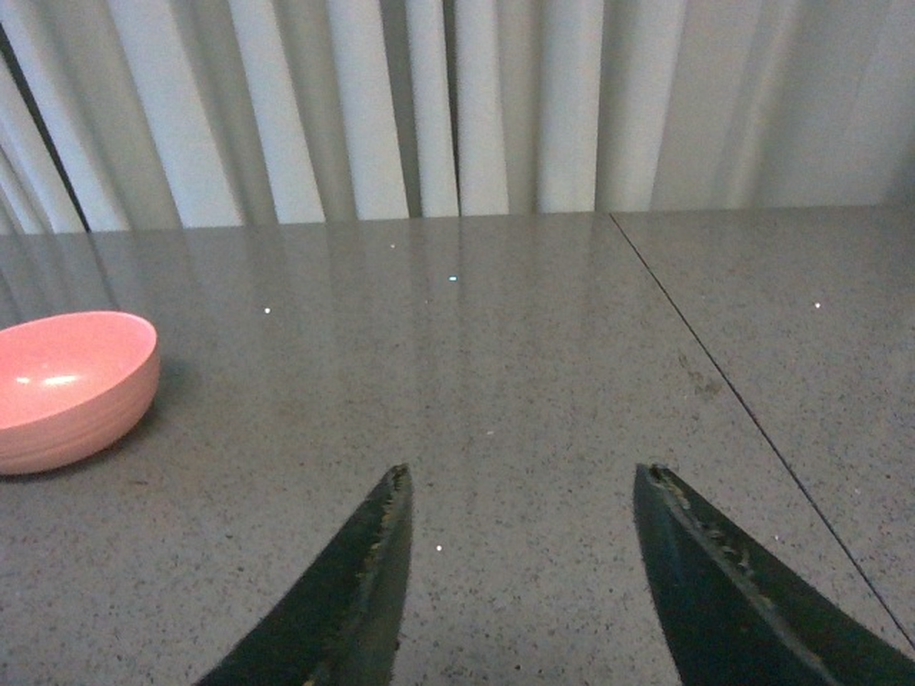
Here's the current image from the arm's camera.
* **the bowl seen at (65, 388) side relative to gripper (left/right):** left
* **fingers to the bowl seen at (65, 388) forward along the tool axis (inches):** 9.9
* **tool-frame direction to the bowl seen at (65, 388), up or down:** down
